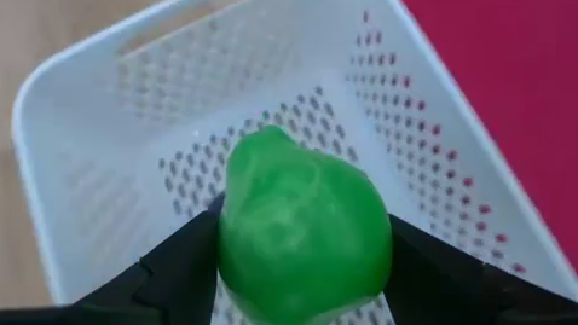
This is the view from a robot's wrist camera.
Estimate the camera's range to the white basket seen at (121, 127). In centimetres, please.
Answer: Approximately 19.0 cm.
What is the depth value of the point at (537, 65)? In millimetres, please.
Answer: Around 204 mm.
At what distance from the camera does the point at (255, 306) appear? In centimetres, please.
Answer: About 10.2 cm from the camera.
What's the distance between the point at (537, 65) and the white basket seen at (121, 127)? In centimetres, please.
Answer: Around 21.2 cm, point to point.
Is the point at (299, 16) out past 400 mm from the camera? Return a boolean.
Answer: false
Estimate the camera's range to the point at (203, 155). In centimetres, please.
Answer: Around 21.9 cm.
